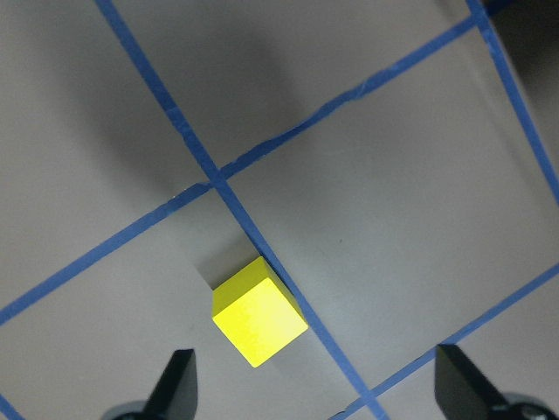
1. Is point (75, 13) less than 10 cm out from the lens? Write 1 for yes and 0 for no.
0
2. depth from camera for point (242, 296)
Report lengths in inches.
about 10.9 in
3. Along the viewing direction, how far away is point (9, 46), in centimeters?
about 27.1 cm
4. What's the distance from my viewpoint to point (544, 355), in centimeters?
about 38.2 cm
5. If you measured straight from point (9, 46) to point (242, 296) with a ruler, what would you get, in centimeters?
about 23.0 cm
